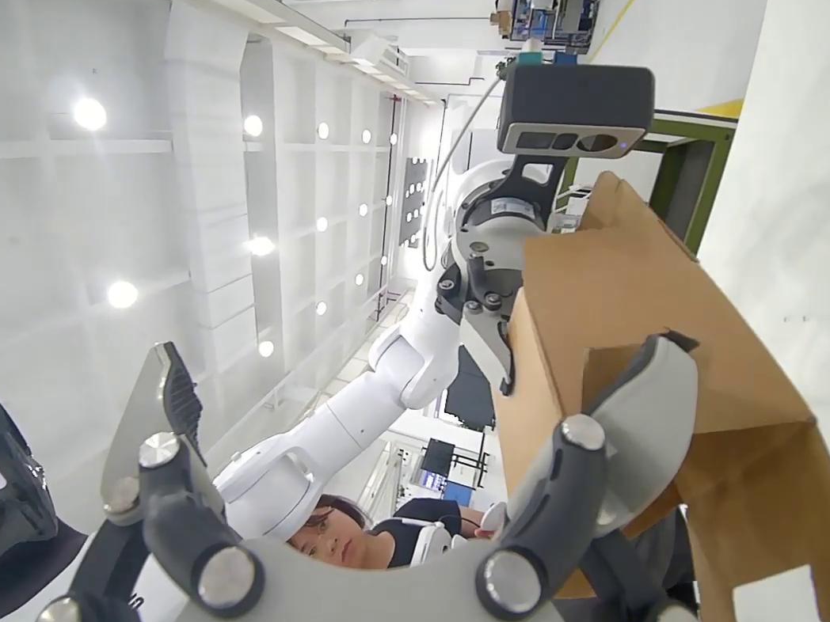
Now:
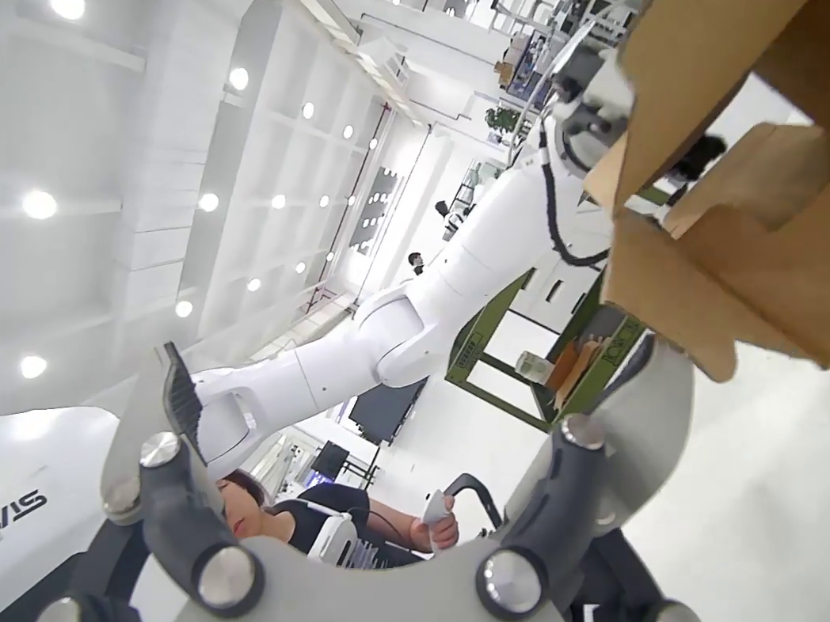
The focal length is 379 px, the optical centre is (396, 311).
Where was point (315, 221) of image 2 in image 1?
[360, 231]
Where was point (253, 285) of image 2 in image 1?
[320, 309]
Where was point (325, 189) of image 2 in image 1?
[360, 198]
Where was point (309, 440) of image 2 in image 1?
[412, 441]
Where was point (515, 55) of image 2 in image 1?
[508, 0]
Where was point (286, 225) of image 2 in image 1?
[334, 244]
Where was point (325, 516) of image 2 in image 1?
[419, 528]
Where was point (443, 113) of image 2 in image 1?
[454, 83]
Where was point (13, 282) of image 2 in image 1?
[123, 365]
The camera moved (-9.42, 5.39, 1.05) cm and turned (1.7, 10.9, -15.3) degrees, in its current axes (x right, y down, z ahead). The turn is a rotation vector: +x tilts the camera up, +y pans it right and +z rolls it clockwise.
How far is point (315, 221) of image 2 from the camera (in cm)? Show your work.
Same point in image 1: (360, 231)
Lens distortion: small
With the camera's turn undone = (360, 231) rotated by (-1.7, -10.9, 15.3) degrees = (308, 224)
Shift in x = 308 − 315 = -7 px, too small to triangulate
Depth by eye ≈ 597.6 cm
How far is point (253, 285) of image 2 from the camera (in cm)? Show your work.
Same point in image 1: (320, 309)
Lens distortion: small
With the camera's turn undone = (320, 309) rotated by (-1.7, -10.9, 15.3) degrees = (244, 289)
Shift in x = 244 − 253 = -9 px, too small to triangulate
Depth by eye ≈ 530.9 cm
